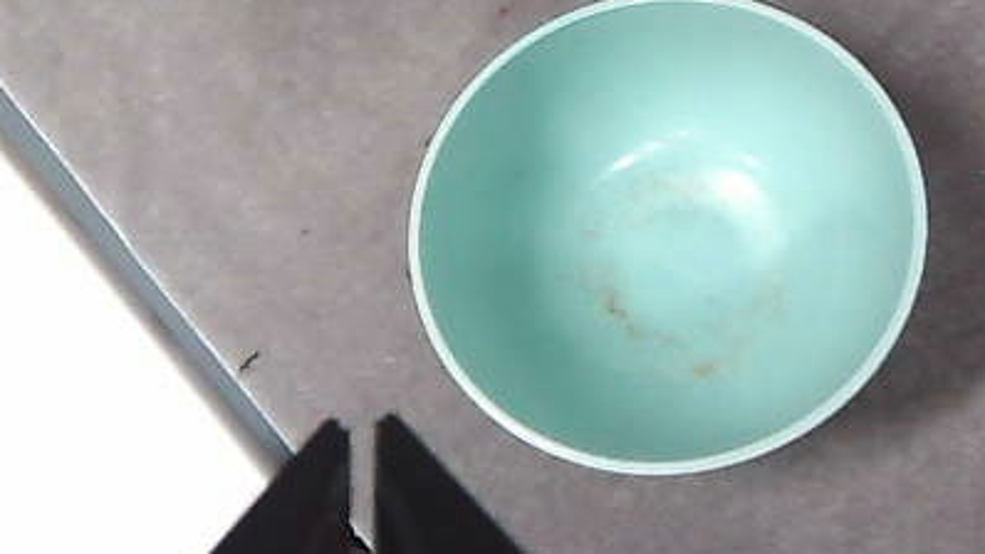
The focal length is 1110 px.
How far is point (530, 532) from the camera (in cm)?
31.0
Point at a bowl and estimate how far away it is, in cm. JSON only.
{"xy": [671, 231], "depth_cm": 31.7}
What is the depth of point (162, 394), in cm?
36.3
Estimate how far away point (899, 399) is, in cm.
28.5
